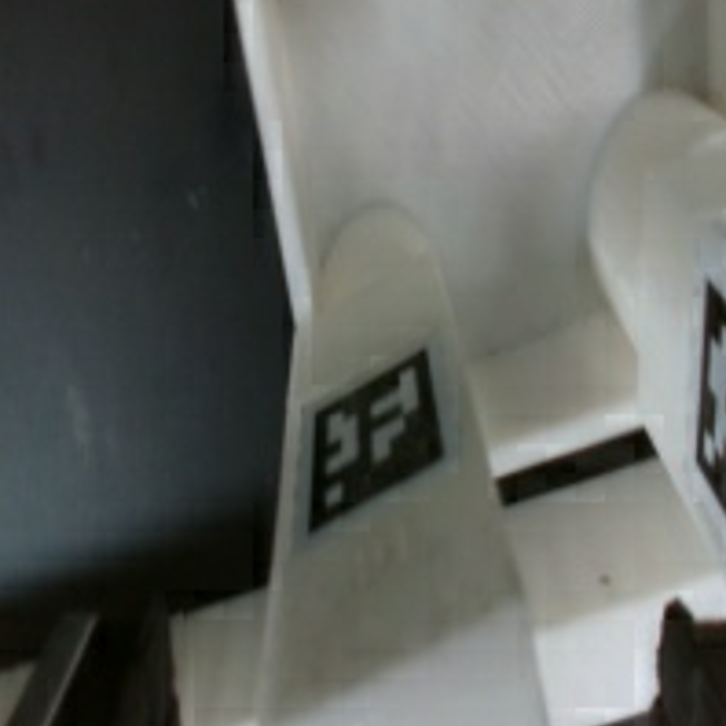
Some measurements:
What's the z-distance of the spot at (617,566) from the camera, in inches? That's 5.6 inches.
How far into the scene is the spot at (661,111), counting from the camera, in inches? Approximately 5.1 inches.
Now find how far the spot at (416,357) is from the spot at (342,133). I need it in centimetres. Roughly 5.0 centimetres in a straight line.
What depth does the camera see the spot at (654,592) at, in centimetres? Close to 13.6 centimetres.
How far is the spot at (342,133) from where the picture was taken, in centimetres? The spot at (342,133) sits about 13.5 centimetres away.
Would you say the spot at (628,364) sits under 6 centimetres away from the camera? no
